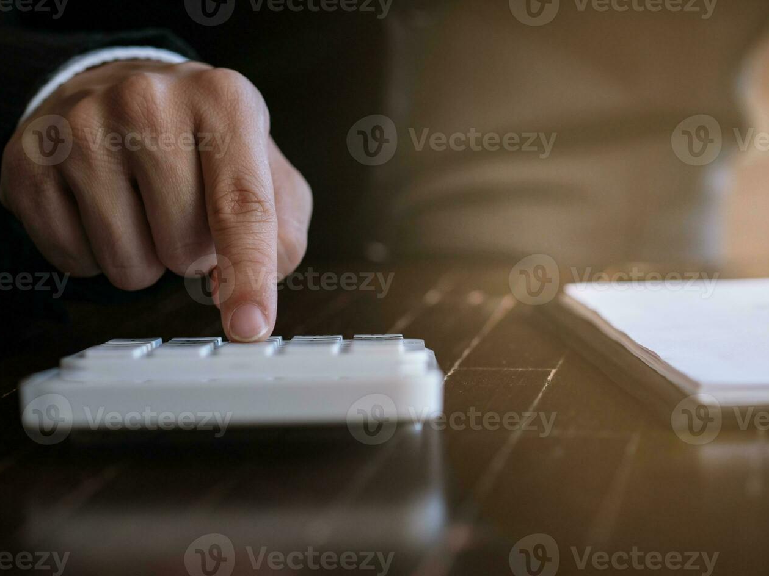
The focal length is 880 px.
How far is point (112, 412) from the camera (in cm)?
20.5
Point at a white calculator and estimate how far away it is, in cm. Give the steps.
Position in the image: (236, 385)
Endpoints: (20, 392), (440, 378)
Size in the image = √((440 - 20)² + (392 - 378)²) = 420 px
Actual size ≈ 9.8 cm
Distance = focal length · actual size / size in the image = 880 · 9.8 / 420 = 20.5 cm
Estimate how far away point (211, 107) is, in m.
0.297
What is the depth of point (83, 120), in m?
0.299
